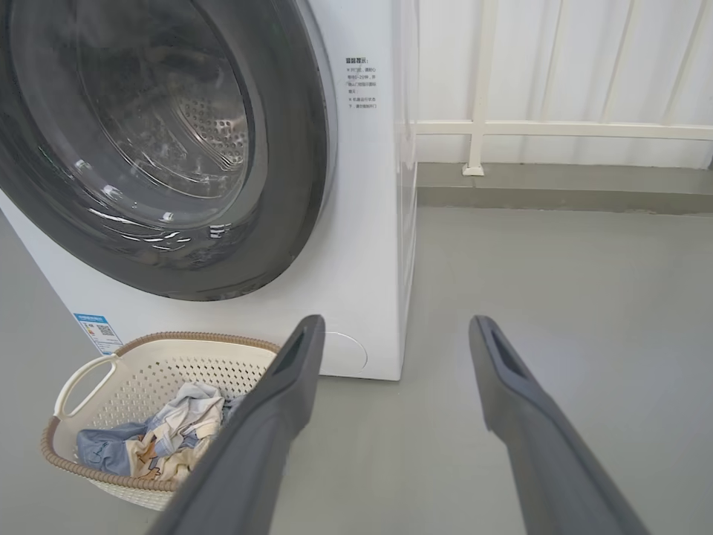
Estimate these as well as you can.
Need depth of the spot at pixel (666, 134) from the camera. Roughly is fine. Roughly 1.00 m.
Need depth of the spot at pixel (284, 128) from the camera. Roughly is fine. Roughly 0.34 m.
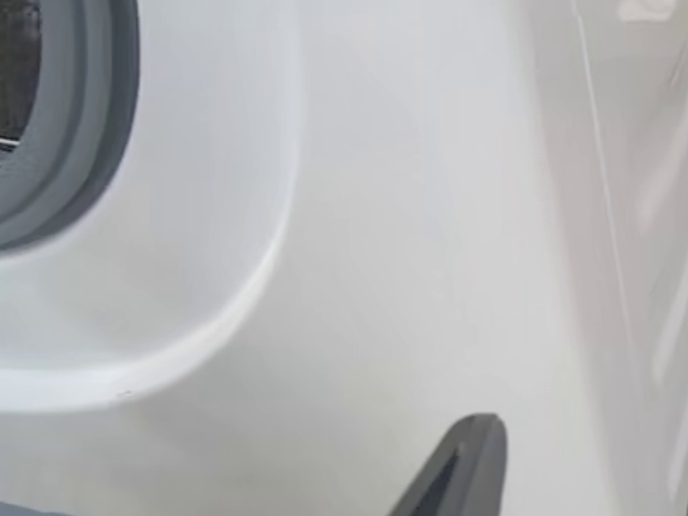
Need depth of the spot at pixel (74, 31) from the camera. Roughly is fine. Roughly 0.32 m.
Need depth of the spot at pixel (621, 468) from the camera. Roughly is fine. Roughly 0.33 m.
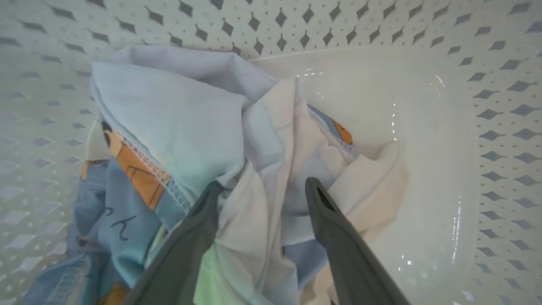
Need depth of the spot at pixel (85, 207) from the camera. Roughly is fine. Roughly 0.11 m.
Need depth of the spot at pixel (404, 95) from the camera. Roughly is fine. Roughly 0.12 m.
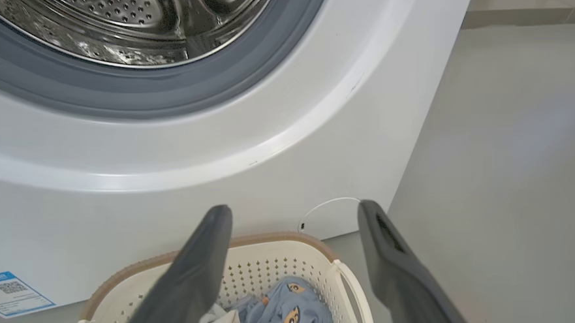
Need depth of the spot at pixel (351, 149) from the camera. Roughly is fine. Roughly 0.38 m.
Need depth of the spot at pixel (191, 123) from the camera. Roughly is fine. Roughly 0.31 m.
